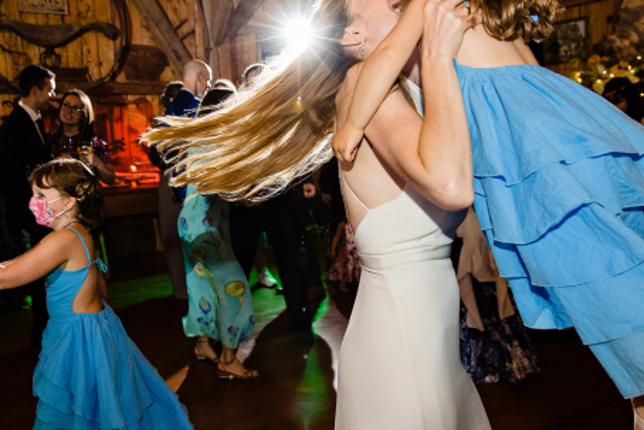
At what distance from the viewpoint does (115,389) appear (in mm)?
1913

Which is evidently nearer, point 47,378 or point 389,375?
point 389,375

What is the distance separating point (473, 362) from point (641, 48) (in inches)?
184

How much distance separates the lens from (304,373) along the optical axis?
3.30 m

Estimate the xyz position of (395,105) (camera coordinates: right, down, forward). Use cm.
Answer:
(15, -23, 121)

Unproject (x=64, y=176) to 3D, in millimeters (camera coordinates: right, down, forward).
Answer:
(-901, -133, 1993)

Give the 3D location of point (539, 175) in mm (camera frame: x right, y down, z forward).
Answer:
(390, -71, 1053)

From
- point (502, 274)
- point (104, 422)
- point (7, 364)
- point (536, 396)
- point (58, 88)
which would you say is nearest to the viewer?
point (502, 274)

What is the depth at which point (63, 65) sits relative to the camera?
6.55 m

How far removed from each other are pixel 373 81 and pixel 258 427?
6.79ft

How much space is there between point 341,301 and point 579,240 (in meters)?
3.77

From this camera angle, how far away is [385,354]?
132cm

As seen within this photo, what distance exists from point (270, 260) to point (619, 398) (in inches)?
160

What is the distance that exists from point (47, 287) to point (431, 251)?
1372 millimetres

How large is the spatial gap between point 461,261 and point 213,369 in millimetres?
1579

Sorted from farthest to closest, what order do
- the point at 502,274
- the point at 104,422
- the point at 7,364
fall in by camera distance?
the point at 7,364, the point at 104,422, the point at 502,274

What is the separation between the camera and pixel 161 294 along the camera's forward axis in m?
5.16

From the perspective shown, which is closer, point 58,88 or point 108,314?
point 108,314

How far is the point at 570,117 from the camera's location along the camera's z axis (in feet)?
3.54

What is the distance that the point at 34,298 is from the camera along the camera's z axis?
350cm

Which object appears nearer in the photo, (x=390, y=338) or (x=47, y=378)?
(x=390, y=338)

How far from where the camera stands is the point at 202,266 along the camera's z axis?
3.28m

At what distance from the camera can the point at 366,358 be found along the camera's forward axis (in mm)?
1347
